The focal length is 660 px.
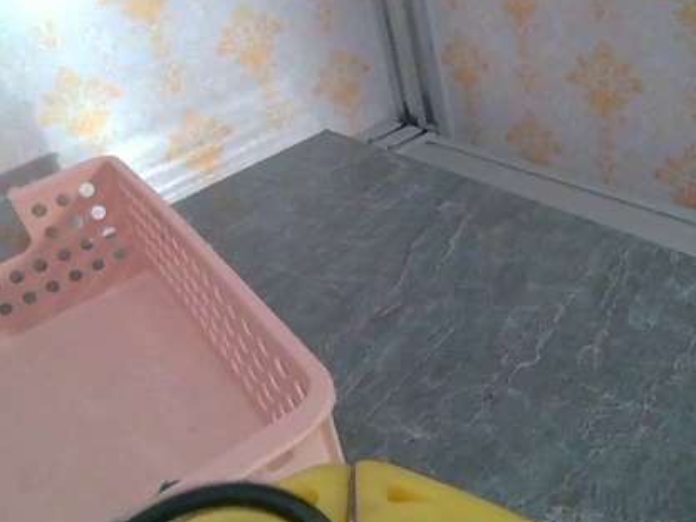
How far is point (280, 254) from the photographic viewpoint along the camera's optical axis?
1.378ft

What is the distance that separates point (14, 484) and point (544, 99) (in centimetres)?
42.9

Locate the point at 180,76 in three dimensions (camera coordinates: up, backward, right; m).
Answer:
(0.143, -0.505, -0.130)

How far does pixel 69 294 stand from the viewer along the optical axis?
41.2 centimetres

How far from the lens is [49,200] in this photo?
38.9 cm

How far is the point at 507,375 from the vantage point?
286mm

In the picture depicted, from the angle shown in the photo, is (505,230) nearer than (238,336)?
No

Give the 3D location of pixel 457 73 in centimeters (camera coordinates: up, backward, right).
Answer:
(16.5, -57.2, 9.6)

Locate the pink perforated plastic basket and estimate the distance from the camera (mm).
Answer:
(230,302), 251 mm

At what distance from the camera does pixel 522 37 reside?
0.489 metres

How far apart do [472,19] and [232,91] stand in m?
0.203

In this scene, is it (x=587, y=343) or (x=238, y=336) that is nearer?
(x=238, y=336)

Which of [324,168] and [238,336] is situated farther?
[324,168]

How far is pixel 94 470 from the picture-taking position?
11.51 inches

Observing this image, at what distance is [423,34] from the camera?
0.568 m

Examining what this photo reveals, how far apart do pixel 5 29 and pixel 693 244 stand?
44.9cm

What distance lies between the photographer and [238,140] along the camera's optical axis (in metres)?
0.549

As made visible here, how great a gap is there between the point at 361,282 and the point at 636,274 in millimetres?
144
